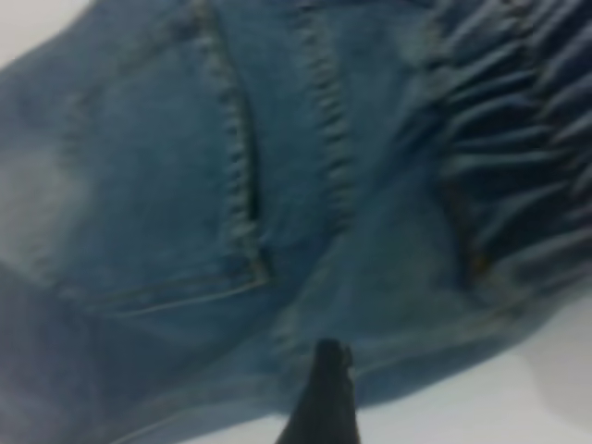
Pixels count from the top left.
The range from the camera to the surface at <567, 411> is 17.5 centimeters.
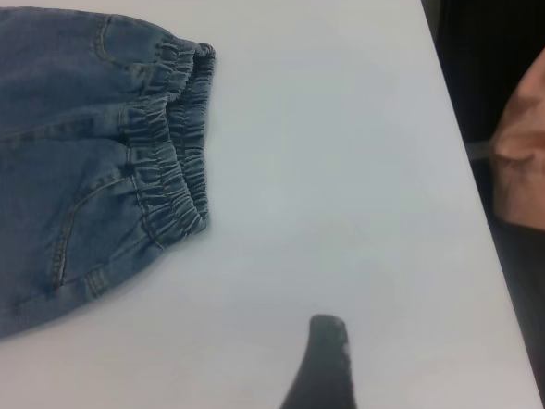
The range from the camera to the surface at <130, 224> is 46.1 centimeters.
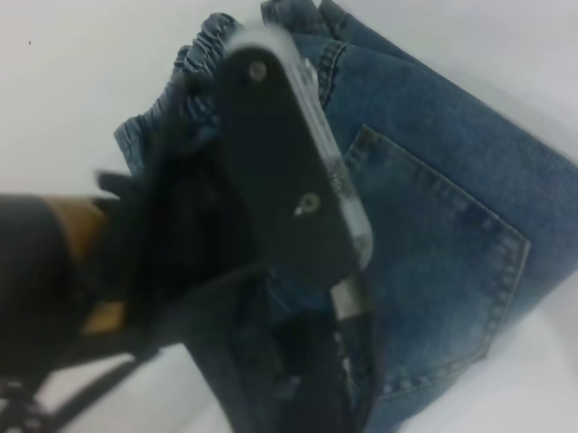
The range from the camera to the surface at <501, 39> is 31.0 centimeters.
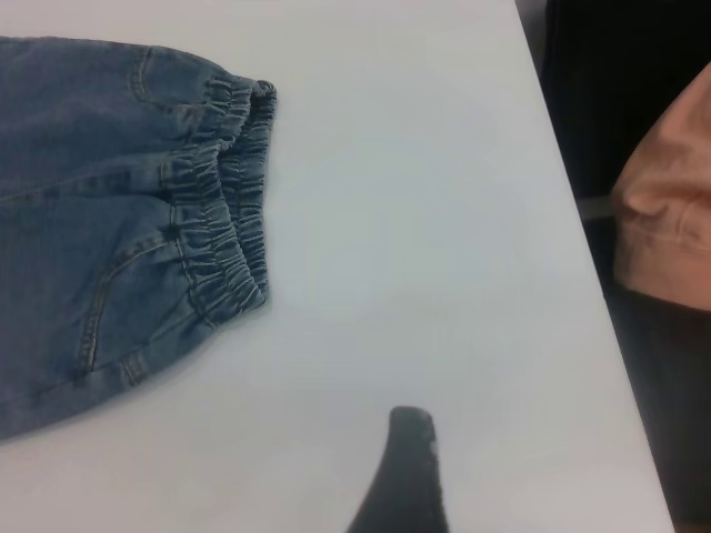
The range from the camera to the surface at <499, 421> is 41.9 centimeters.
